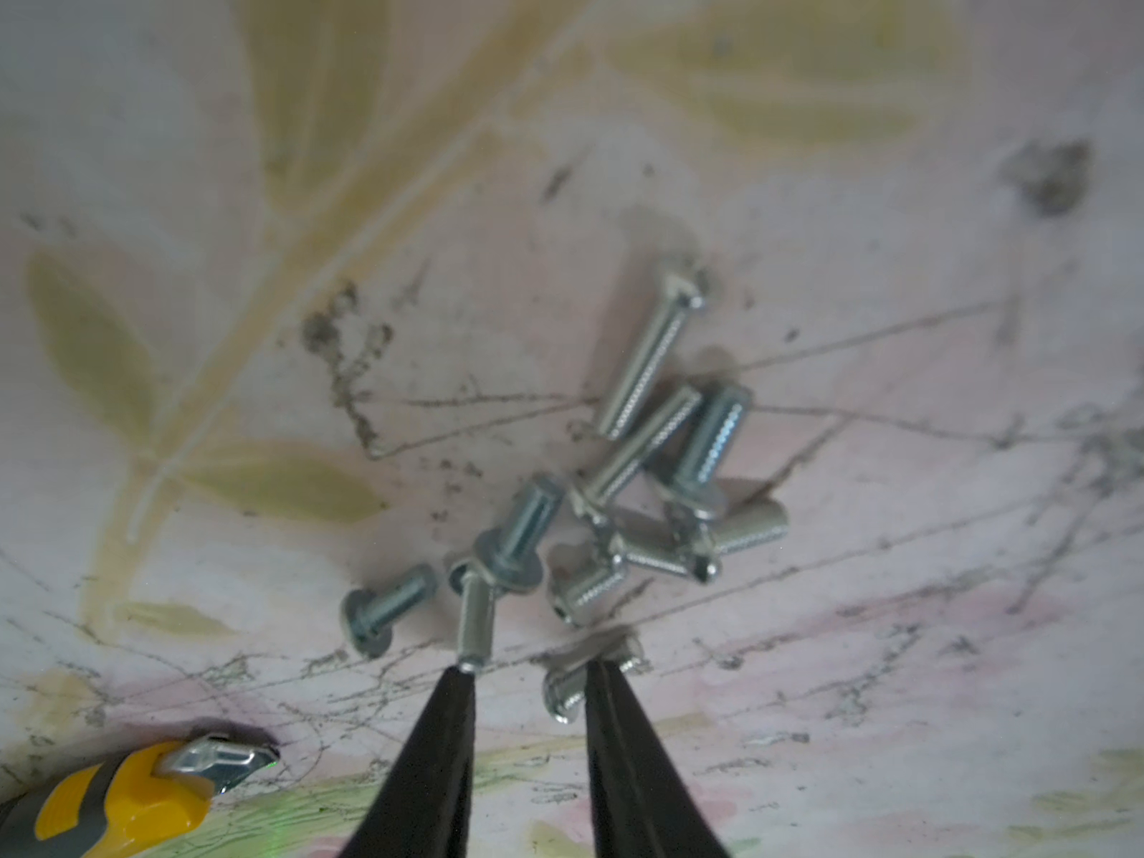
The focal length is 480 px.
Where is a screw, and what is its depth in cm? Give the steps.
Pixel: (369, 613)
Opposite edges: (349, 643), (413, 567)
Apparent span = sqrt((413 - 349)^2 + (643 - 567)^2) = 99 px
Real span ≈ 1.9 cm
Depth = focal length * real span / apparent span = 480 * 1.9 / 99 = 9.2 cm
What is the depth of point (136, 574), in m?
0.09
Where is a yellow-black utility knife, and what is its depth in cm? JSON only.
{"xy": [140, 798], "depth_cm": 12.2}
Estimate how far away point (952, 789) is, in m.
0.15
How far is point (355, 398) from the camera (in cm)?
6.4
